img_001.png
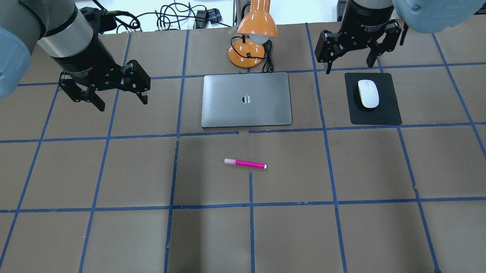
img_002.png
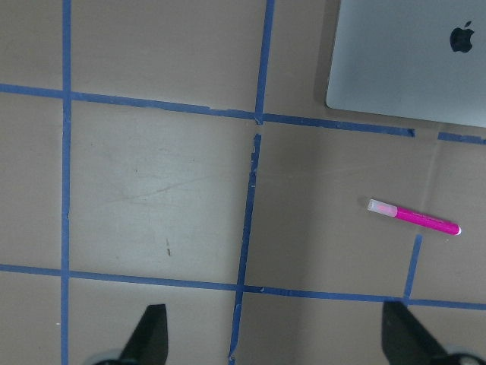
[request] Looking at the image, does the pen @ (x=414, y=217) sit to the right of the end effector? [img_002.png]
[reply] yep
